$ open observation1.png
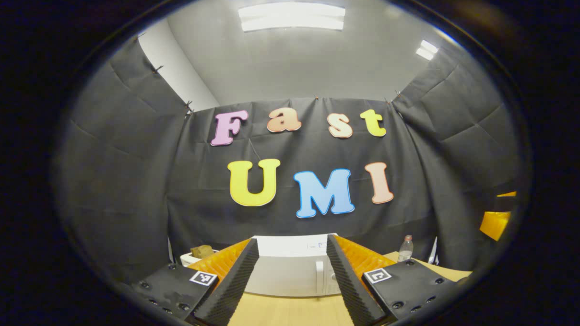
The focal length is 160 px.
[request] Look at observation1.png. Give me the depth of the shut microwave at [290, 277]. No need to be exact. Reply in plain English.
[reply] The estimated depth of the shut microwave at [290, 277] from the camera is 39 cm.
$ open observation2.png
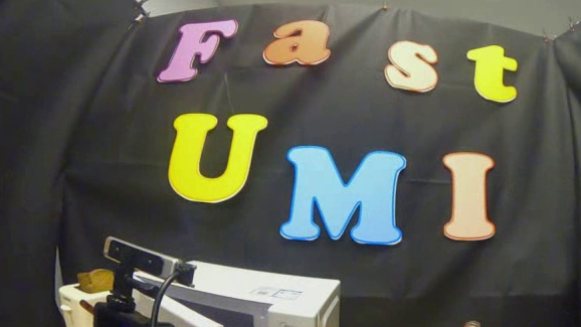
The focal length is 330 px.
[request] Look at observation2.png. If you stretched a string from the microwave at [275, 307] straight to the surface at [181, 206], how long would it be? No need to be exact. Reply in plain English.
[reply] The distance from the microwave at [275, 307] to the surface at [181, 206] is 63 cm.
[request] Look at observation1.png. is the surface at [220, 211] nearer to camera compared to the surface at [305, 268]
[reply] Nope.
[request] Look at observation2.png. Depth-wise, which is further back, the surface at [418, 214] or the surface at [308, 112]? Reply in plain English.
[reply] Seen from the camera, of the surface at [418, 214] and the surface at [308, 112] the further one is the surface at [308, 112].
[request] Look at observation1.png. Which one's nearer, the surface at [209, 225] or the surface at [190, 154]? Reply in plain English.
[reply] Comparing the surface at [209, 225] and the surface at [190, 154], the smaller distance from the camera belongs to the surface at [209, 225].
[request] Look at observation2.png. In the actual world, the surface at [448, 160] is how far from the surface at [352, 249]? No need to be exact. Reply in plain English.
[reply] The actual distance between the surface at [448, 160] and the surface at [352, 249] is close to 41 cm.
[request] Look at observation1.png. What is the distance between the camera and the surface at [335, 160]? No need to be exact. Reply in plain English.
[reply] The photo places the surface at [335, 160] at a depth of 100 cm.
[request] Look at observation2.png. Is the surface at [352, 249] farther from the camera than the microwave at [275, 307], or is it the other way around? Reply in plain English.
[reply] Of the surface at [352, 249] and the microwave at [275, 307], the one farther from the camera is the surface at [352, 249].
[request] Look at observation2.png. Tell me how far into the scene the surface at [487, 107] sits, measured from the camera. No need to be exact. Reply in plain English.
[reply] From where the picture was taken, the surface at [487, 107] is about 88 cm away.
